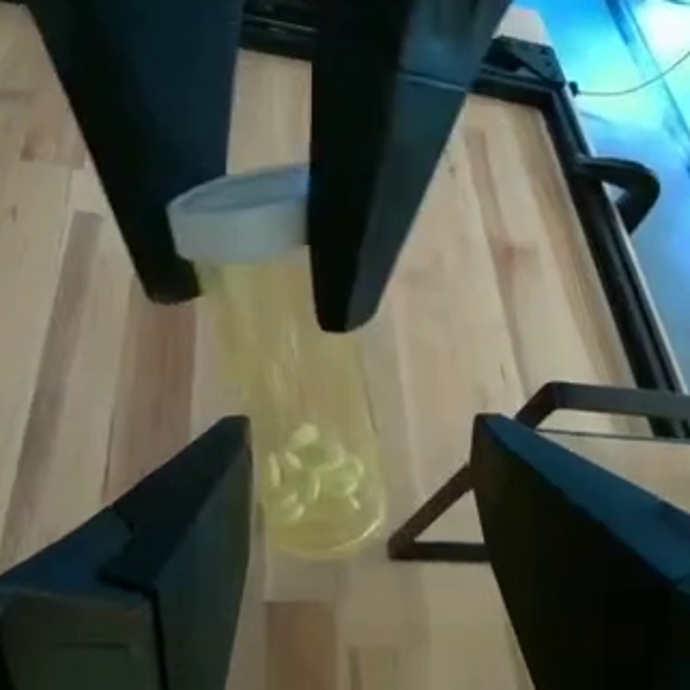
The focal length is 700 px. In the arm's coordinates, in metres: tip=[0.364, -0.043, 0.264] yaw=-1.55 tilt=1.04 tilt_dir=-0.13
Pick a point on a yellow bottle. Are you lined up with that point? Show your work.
Yellow bottle: pixel (291, 396)
Going straight down, the gripper lands at: (356, 469)
Gap right in the picture ≈ -0.014 m
Gap up in the picture ≈ 0.005 m
Picture right, in the arm's axes = (cos(yaw), sin(yaw)) = (cos(-1.55), sin(-1.55)) = (0.021, -1.000)
Picture up, in the arm's axes = (-sin(yaw), cos(yaw)) = (1.000, 0.021)
Move = gap right × picture right + gap up × picture up = -0.014 × (0.021, -1.000) + 0.005 × (1.000, 0.021) = (0.005, 0.014) m
Target = tip + move = (0.364, -0.043) + (0.005, 0.014) = (0.369, -0.029) m
Distance to move = √(0.005² + 0.014²) = 0.015 m
Lined up (within 0.02 m)? 0.015 < 0.02, so yes
